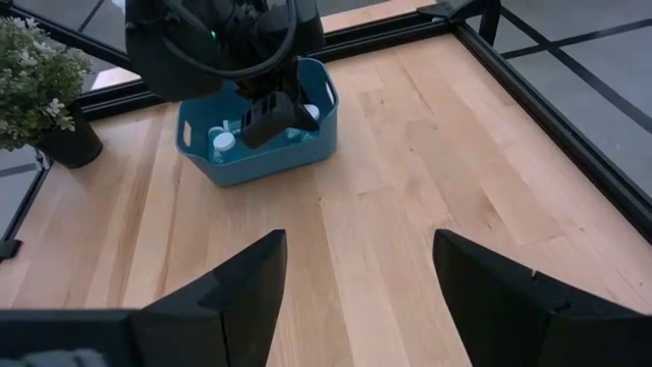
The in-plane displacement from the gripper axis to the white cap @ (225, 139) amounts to 13.7 centimetres left and 3.4 centimetres down.
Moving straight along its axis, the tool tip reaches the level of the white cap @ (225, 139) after 30.6 centimetres.
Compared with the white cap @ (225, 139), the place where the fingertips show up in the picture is lower.
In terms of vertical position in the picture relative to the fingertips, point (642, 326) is further down.
